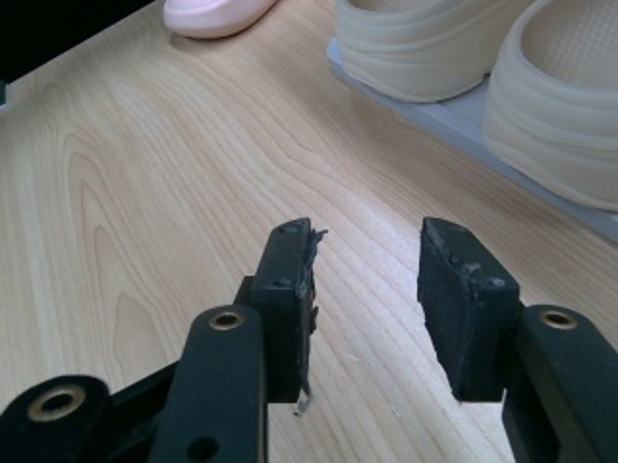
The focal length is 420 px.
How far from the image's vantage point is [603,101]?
0.413ft

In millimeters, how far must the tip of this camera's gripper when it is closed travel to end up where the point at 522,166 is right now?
90

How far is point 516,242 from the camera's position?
175 millimetres

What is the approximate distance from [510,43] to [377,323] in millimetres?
120

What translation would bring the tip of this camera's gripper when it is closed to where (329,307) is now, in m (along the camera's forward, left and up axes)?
(0.074, 0.006, -0.027)

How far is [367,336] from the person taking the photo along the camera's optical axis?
0.567ft

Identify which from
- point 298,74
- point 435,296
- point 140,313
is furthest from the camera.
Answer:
point 298,74

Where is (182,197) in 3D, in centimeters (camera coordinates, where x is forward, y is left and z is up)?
(25.4, 7.5, 2.0)

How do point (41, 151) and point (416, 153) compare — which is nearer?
point (416, 153)

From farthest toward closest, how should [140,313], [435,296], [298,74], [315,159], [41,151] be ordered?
[41,151] > [298,74] > [315,159] > [140,313] > [435,296]

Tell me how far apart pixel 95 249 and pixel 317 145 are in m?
0.143

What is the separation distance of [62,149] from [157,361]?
0.688 feet

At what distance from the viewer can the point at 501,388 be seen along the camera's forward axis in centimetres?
7.8

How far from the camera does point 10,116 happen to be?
379mm

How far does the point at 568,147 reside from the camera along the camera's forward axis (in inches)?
5.49

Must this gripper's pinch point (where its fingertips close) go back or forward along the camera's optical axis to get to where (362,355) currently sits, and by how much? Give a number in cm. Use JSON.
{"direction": "forward", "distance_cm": 5.7}

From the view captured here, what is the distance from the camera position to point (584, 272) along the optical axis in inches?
6.29

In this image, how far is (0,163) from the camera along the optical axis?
34.0 cm

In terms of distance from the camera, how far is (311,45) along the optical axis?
12.00 inches

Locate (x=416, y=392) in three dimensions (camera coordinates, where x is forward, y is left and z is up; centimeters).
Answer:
(15.5, -4.0, -6.0)

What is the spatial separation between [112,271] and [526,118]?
0.711 ft

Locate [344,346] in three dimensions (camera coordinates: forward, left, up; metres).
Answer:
(0.174, -0.015, -0.048)

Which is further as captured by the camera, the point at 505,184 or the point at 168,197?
the point at 168,197

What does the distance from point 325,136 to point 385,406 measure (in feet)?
0.504

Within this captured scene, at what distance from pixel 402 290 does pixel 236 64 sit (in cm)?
22.7

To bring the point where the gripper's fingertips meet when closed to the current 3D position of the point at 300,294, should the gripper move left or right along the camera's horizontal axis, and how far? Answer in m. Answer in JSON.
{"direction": "left", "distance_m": 0.017}
